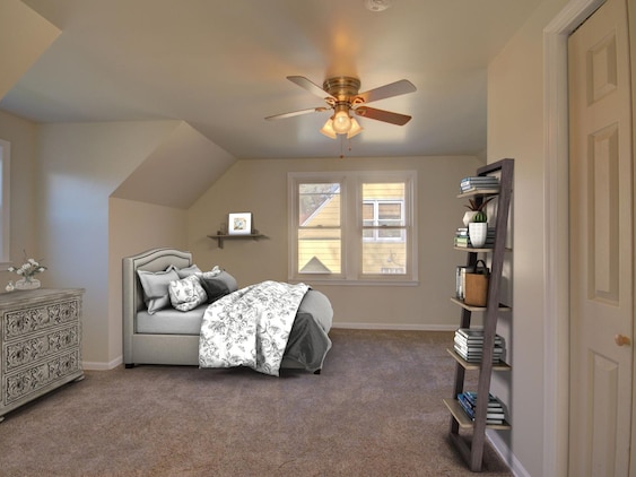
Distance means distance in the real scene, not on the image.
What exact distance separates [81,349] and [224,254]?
8.16 feet

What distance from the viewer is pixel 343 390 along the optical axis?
338 cm

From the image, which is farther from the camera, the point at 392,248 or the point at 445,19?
the point at 392,248

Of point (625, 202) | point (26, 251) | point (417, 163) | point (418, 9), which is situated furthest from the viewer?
point (417, 163)

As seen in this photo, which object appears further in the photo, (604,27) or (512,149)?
(512,149)

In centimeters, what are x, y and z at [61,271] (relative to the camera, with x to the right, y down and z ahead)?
(-261, 34, 403)

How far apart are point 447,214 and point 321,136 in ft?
7.51

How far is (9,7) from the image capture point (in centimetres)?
191

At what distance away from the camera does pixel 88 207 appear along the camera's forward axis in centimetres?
397

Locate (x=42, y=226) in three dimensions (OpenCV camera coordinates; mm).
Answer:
(-2808, -121, 4038)

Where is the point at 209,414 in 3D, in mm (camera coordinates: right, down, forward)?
(-800, 1295, 2932)

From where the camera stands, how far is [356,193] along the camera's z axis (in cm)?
584

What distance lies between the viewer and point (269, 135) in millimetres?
4535

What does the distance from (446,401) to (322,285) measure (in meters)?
3.42

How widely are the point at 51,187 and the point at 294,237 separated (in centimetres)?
306

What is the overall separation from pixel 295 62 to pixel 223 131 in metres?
1.97

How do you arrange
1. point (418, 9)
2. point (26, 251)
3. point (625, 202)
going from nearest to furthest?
point (625, 202) < point (418, 9) < point (26, 251)

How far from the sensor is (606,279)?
1580 millimetres

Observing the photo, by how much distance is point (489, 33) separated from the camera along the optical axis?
225 centimetres

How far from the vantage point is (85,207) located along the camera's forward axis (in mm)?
3975

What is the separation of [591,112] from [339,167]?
4307 mm

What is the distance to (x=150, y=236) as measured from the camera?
15.8ft

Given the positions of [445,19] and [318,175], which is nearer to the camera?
[445,19]
